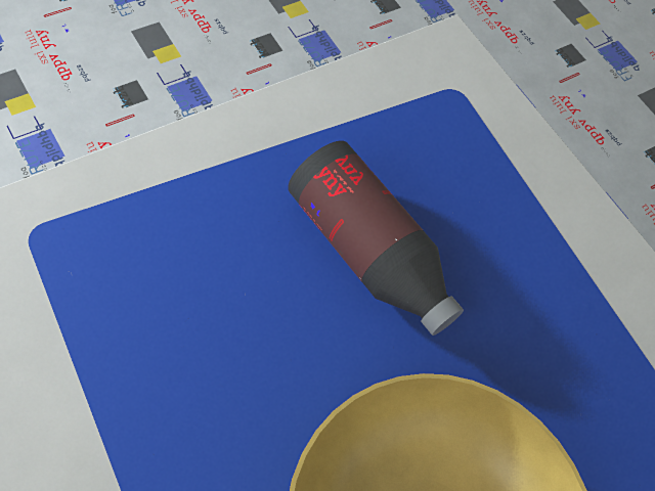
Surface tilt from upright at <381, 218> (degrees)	86°
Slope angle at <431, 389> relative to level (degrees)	70°
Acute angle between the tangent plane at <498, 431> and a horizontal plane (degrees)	52°
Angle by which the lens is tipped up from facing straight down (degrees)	29°
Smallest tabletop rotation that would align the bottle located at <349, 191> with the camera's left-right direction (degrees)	53°
